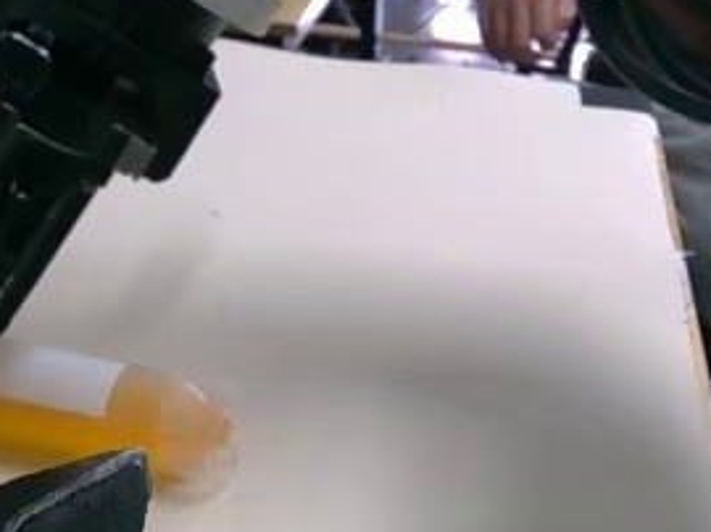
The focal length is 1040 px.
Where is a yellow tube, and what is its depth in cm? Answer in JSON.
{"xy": [59, 406], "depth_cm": 26.7}
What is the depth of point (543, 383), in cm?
33.5
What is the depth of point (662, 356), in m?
0.353
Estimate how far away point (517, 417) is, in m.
0.318
